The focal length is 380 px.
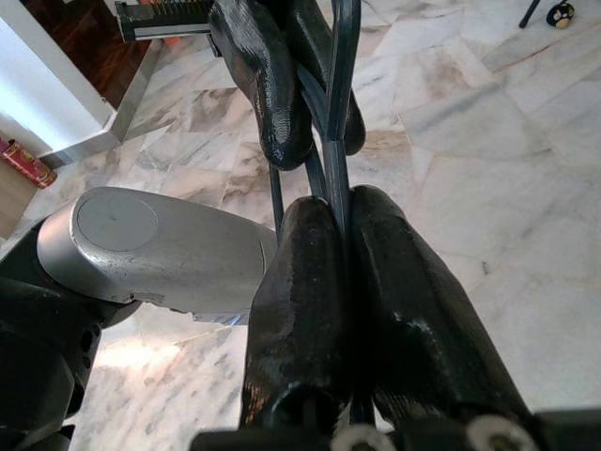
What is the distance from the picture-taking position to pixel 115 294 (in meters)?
0.24

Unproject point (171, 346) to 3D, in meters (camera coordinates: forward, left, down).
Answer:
(1.029, 0.354, 0.336)

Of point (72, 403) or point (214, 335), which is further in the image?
point (214, 335)

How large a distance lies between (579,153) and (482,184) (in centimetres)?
23.0

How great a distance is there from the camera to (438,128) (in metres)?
1.19

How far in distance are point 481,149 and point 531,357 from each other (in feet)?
1.83

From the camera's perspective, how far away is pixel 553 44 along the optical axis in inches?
48.32

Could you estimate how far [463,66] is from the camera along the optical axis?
1366mm

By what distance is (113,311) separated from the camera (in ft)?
0.83

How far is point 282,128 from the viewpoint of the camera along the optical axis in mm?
108

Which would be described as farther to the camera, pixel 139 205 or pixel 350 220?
pixel 139 205

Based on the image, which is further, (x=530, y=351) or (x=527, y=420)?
(x=530, y=351)

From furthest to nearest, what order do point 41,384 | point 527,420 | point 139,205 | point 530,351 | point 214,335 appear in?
point 214,335
point 530,351
point 139,205
point 41,384
point 527,420

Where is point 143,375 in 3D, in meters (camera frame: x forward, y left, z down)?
(1.006, 0.422, 0.406)

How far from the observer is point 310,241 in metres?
0.07

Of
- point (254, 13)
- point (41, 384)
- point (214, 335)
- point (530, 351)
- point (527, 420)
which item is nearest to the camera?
point (527, 420)

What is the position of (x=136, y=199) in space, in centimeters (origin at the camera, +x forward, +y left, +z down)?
(25.9, 11.3, -1.6)

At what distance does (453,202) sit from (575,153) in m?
0.31

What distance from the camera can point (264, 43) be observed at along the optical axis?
12.4cm

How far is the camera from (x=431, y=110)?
49.90 inches

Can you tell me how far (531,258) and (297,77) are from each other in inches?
34.87

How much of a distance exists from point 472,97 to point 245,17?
1273mm

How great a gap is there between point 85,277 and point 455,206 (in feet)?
2.96
